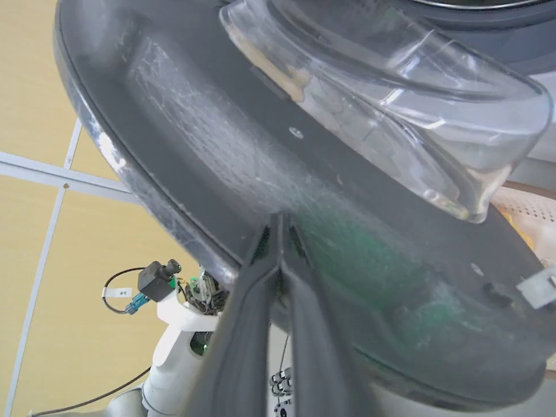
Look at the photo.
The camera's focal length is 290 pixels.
pixel <540, 398> distance from lens (centimetres) ... 45.4
pixel <542, 223> depth (centimetres) ... 49.1
dist pixel <544, 76> to pixel <540, 398> (centimetres) ... 51.0
